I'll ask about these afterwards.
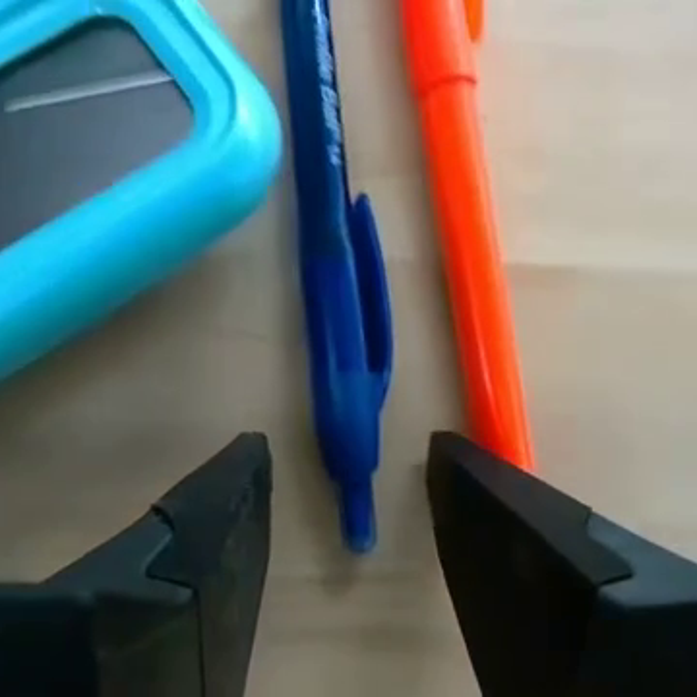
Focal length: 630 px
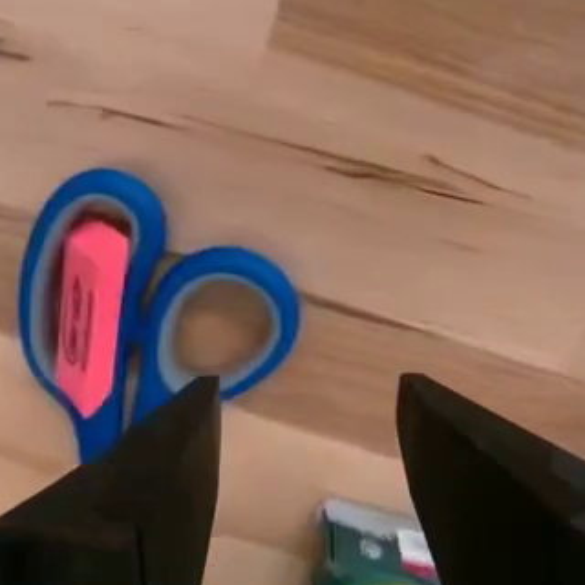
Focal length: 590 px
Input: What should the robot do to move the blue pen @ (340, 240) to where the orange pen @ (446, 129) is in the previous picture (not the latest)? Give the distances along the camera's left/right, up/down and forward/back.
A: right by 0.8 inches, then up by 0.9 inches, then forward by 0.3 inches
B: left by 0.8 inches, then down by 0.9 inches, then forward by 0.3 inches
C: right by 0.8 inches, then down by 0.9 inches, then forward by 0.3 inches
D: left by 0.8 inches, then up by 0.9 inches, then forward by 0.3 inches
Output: A
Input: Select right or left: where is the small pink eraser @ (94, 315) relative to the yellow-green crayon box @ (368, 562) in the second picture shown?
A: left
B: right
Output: A
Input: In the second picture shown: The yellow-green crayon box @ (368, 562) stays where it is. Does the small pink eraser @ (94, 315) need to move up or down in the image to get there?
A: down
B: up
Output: A
